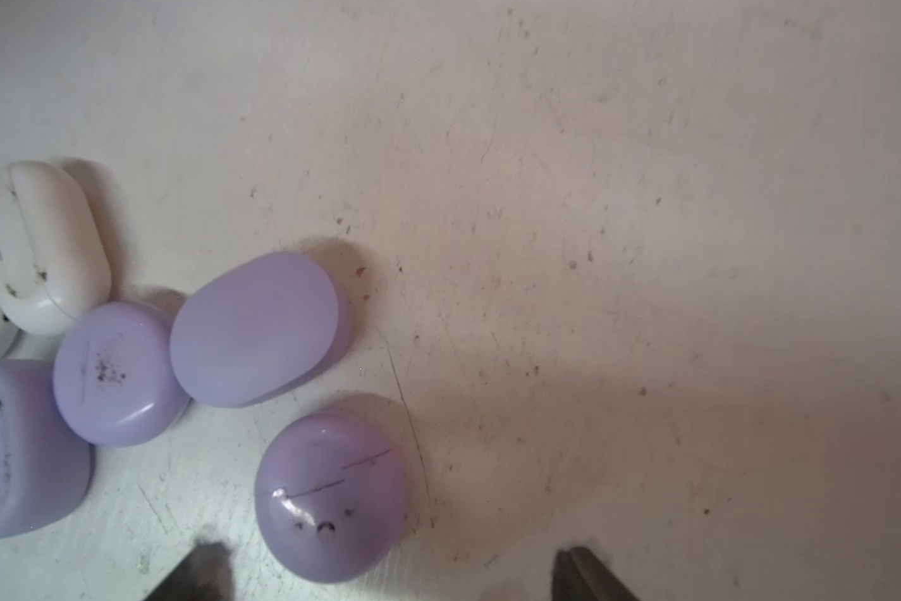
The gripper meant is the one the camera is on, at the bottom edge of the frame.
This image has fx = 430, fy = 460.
What's the sideways correction so the jaws line up with the round lilac case seen at (122, 398)?
Answer: left by 0.095 meters
Along the direction of approach, how far does the round lilac case seen at (122, 398) lie ahead of the tips?
Answer: roughly 0.056 meters
